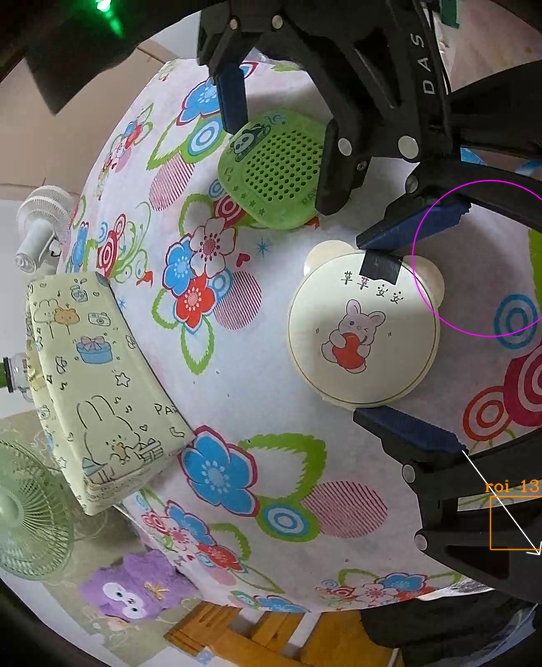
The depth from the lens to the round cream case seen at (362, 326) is 11.3 cm.
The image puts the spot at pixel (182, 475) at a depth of 20.1 cm.
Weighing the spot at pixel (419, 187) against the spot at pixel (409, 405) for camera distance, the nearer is the spot at pixel (419, 187).
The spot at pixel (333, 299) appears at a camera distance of 11.9 cm.
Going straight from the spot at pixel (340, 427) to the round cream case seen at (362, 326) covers 6.0 cm.
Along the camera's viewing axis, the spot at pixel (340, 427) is 13.4 cm out.
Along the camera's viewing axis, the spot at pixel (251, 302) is 15.1 cm out.
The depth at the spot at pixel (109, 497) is 13.6 cm.
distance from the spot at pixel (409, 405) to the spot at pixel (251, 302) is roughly 10.6 cm
